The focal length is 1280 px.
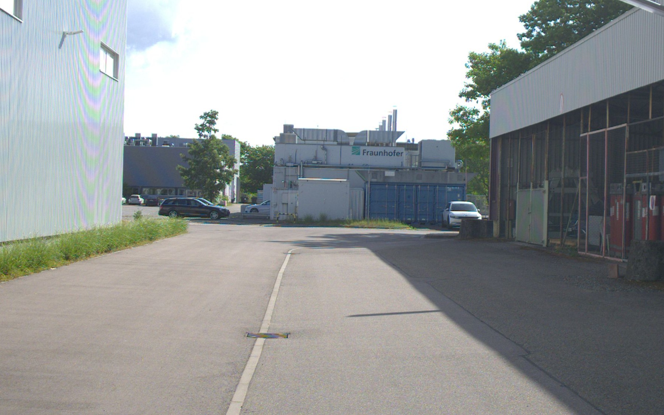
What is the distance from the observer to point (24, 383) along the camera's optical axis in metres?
10.2

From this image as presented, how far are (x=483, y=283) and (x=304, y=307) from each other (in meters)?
5.80

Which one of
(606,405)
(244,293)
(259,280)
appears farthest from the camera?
(259,280)

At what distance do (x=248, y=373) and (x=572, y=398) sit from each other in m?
3.14

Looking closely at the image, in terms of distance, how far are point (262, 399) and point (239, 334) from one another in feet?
16.0

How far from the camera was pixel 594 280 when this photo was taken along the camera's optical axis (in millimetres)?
23670

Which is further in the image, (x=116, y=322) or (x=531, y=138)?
(x=531, y=138)

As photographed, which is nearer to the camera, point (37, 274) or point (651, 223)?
point (37, 274)

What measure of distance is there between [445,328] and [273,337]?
6.87ft

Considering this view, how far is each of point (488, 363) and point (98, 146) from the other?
31.6 meters

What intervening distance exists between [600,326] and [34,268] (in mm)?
10454

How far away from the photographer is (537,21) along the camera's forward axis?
178 ft

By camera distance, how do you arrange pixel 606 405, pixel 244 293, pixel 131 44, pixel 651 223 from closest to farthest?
pixel 606 405 < pixel 244 293 < pixel 651 223 < pixel 131 44

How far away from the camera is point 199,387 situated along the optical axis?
410 inches

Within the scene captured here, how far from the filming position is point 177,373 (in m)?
11.3

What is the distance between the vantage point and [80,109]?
38.8 metres

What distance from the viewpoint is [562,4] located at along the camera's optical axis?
56.8 metres

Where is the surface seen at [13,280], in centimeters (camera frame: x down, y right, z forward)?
(115, -503, 2025)

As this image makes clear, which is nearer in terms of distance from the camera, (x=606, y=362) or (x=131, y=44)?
(x=606, y=362)

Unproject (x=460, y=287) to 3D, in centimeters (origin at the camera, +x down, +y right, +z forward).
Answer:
(137, 222, 2208)

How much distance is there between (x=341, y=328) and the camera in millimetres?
15514

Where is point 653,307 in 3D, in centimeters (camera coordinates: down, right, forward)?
(139, 451, 1797)

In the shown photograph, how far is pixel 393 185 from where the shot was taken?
7848 centimetres
